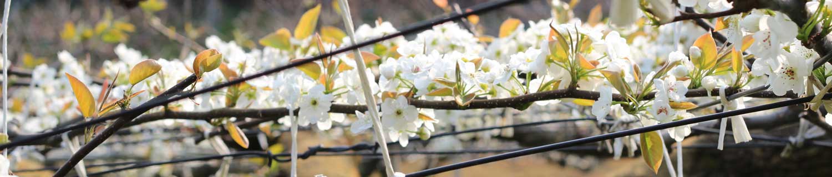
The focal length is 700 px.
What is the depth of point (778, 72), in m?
0.67
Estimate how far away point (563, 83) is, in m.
0.80
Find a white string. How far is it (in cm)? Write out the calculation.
Pixel: (722, 120)
Opposite edges: (720, 149), (724, 86)
Apparent span = √((724 - 720)² + (149 - 86)²) = 63 px
Actual span ≈ 6.5 cm
Depth = focal length × actual span / apparent span = 700 × 6.5 / 63 = 72.2 cm
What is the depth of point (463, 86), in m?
0.81
